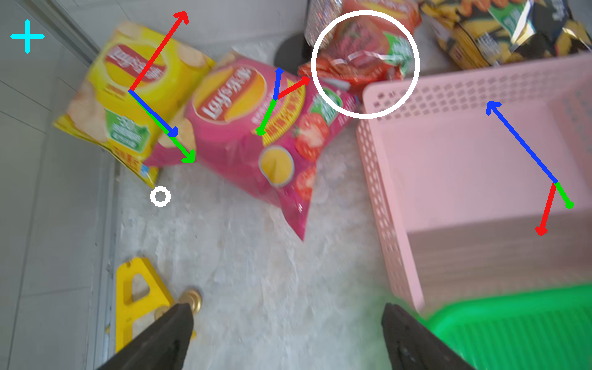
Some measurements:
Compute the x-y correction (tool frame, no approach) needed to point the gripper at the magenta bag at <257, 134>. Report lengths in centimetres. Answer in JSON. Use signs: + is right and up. {"right_cm": -3.5, "up_cm": 3.9}
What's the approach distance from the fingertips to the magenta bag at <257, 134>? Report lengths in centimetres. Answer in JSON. {"answer_cm": 16.0}
